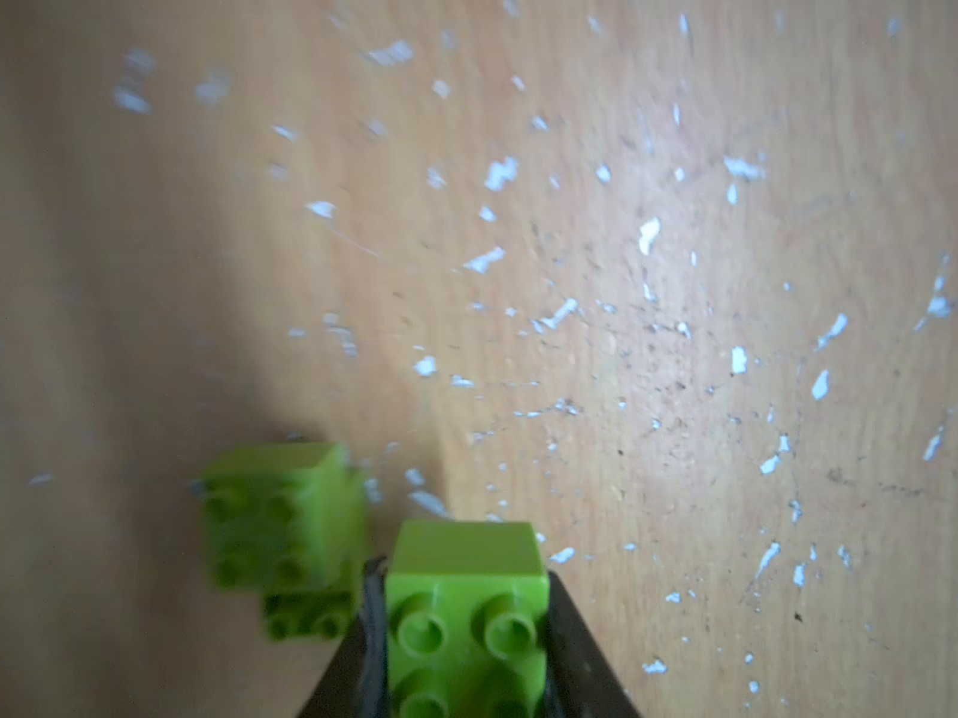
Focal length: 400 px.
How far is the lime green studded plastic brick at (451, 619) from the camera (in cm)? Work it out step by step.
True size ≈ 2.8 cm
Edges: (388, 619), (544, 619)
Apparent size = 544 - 388 = 156 px
Depth = focal length * true size / apparent size = 400 * 2.8 / 156 = 7.2 cm
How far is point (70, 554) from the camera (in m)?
0.139
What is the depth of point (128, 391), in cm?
12.9
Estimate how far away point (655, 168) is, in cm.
11.9
